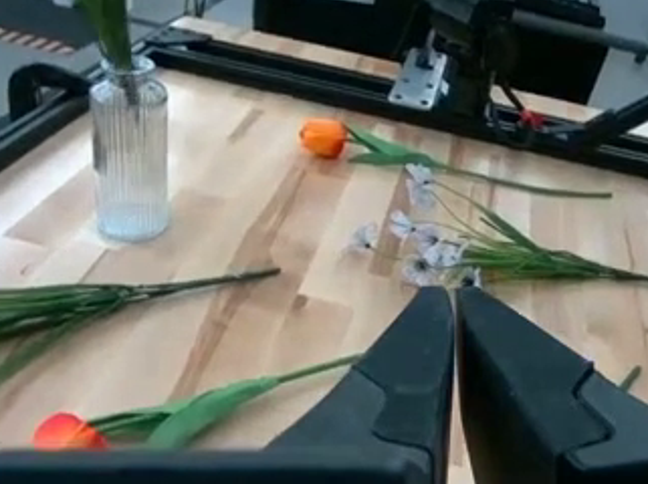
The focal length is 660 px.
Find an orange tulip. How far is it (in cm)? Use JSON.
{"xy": [63, 434], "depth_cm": 31.7}
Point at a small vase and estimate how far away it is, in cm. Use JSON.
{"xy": [128, 99], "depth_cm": 44.2}
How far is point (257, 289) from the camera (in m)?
0.474
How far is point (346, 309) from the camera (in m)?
0.474
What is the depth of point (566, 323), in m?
0.501
